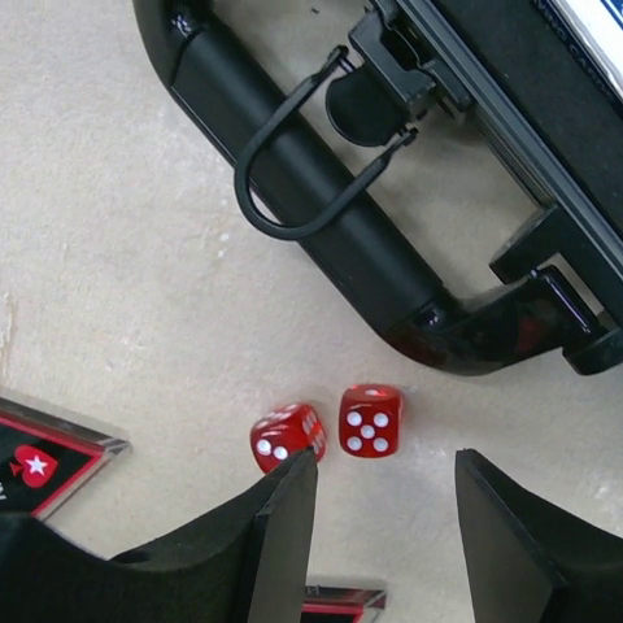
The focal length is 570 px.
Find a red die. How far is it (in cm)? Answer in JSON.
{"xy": [370, 415], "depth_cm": 16.2}
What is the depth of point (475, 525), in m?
0.113
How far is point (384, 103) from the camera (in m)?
0.126
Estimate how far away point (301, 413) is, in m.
0.171
